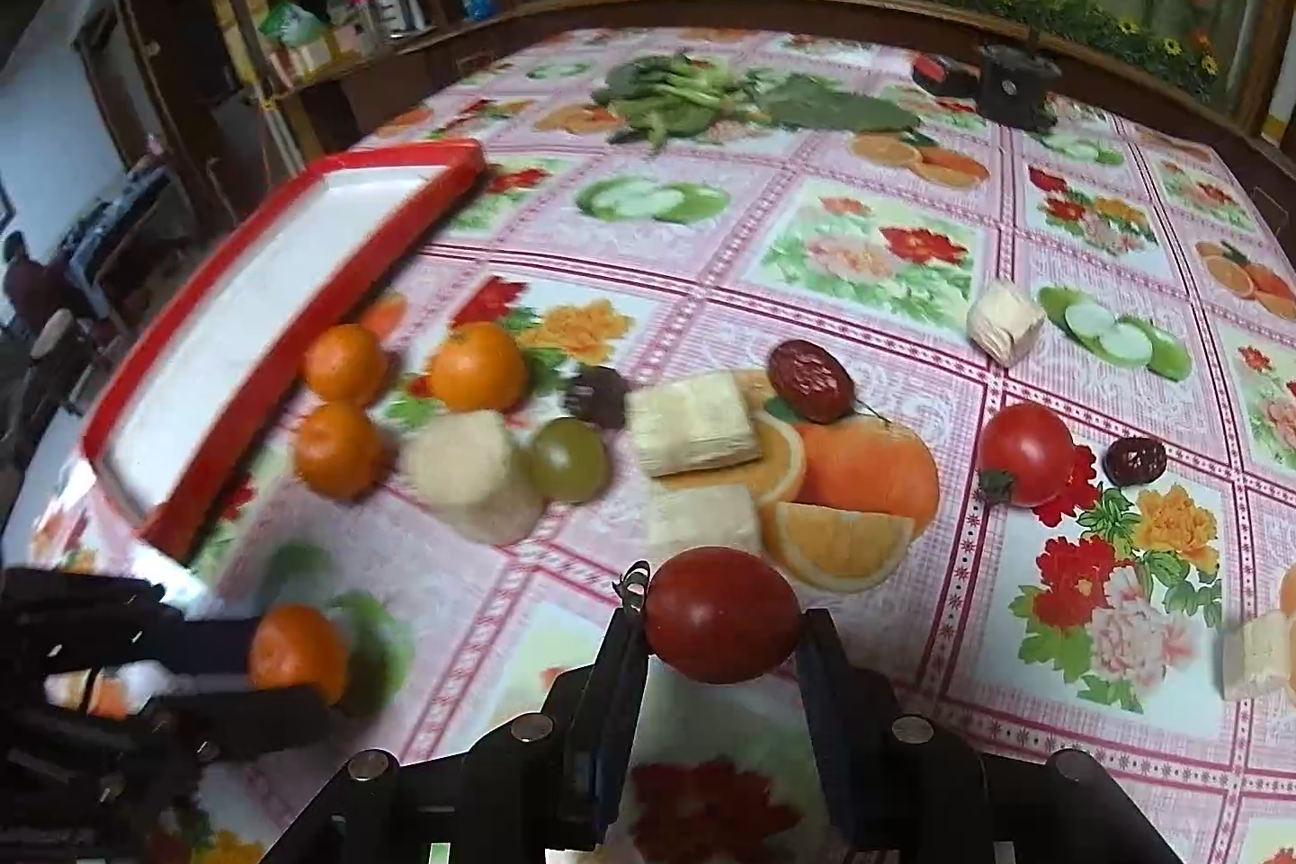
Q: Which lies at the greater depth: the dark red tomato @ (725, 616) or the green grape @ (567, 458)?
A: the green grape
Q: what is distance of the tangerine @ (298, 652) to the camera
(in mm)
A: approx. 110 mm
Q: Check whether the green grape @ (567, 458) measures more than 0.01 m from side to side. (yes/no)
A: yes
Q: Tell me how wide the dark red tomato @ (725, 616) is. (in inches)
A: approx. 1.3 in
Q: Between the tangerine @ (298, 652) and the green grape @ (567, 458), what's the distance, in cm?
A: approx. 9.7 cm
